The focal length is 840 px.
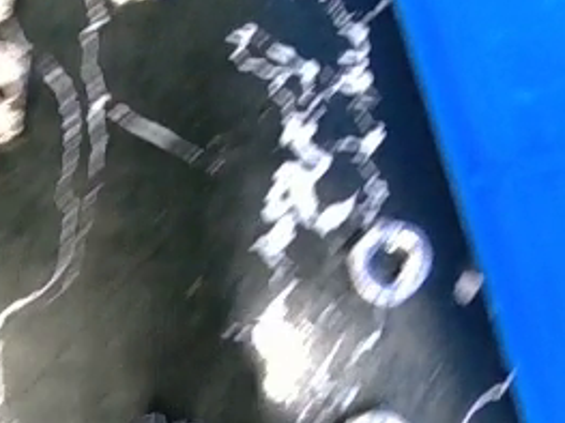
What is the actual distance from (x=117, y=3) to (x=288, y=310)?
6.3 centimetres

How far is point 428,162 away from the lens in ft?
0.524

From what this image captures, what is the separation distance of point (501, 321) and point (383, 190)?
3.2cm

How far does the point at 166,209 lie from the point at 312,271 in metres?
0.029

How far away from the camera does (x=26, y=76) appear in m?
0.150

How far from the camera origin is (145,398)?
15.0 cm

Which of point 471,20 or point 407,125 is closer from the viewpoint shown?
point 471,20

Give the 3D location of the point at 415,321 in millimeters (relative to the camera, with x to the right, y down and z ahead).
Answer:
(24, 20, 157)

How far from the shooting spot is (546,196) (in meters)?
0.131

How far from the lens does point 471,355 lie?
159 millimetres

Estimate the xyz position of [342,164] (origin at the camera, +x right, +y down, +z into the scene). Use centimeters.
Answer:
(1.1, -0.8, 15.7)

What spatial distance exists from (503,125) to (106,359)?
0.078 m

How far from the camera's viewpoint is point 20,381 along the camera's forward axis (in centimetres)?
14.6

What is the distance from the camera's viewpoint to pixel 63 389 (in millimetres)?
147

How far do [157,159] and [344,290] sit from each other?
4.2cm

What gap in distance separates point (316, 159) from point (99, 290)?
4.6 cm

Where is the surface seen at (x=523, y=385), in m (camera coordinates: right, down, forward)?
(0.043, 0.031, 0.152)

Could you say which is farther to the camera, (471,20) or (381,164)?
(381,164)

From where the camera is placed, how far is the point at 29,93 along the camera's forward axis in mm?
150

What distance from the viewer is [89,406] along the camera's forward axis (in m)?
0.148
